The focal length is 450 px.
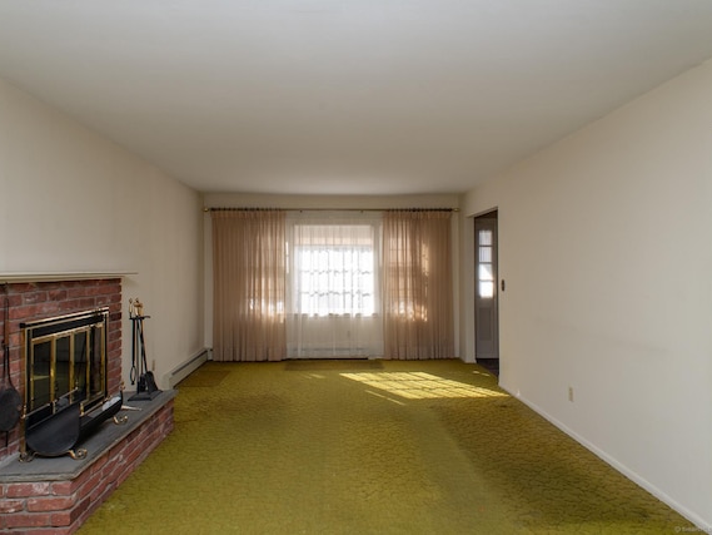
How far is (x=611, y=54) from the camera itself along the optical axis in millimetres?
2261

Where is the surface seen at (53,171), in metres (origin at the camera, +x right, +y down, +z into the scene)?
(-2.04, -0.65, 2.97)

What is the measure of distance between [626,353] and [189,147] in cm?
379

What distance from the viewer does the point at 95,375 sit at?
11.1 ft

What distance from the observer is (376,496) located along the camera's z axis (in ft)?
8.95

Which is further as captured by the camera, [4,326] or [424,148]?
[424,148]

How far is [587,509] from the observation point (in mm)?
2601

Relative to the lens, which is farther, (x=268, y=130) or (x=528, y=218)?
(x=528, y=218)

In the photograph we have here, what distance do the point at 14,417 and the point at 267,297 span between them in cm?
412

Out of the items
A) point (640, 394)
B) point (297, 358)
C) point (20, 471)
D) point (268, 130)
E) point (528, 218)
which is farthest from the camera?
point (297, 358)

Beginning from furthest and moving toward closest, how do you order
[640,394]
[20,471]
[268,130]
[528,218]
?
1. [528,218]
2. [268,130]
3. [640,394]
4. [20,471]

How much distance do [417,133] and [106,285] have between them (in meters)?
2.77

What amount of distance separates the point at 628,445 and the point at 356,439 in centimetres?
193

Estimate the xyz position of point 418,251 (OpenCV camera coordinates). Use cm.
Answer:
(93, -24, 664)

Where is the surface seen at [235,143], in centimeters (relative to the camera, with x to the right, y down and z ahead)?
(-103, -106, 380)

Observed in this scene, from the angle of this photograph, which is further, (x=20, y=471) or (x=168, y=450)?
(x=168, y=450)

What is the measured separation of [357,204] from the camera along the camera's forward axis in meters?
6.68

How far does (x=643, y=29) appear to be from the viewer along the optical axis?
6.64ft

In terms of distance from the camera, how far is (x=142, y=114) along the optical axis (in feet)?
10.1

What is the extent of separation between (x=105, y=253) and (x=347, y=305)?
12.0 ft

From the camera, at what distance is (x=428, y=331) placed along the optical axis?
6690 millimetres

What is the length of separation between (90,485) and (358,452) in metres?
1.75

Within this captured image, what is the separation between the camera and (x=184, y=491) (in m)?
2.77
